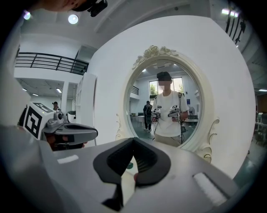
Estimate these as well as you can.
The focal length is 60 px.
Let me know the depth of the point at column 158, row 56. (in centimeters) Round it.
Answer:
30 cm.
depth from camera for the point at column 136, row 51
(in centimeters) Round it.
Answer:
45 cm.
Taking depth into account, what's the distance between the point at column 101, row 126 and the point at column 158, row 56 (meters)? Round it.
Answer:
0.99 m.
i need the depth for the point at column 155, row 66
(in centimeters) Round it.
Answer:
35 cm.
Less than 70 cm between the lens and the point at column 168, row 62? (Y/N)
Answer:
Y.
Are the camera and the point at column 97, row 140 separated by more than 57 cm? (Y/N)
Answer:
Y.
